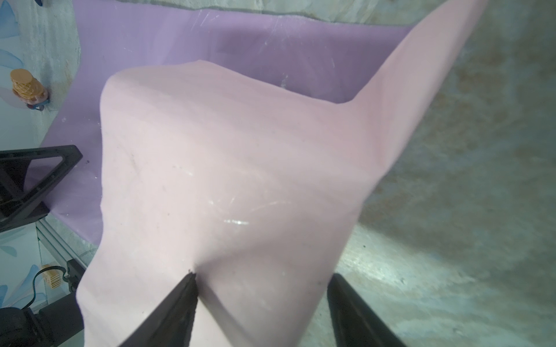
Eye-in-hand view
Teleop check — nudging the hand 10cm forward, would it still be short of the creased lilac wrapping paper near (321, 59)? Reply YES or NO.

NO.

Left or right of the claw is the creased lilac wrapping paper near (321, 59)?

Right.

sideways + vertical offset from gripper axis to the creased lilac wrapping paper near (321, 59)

Right: 3.3cm, up: 9.3cm.

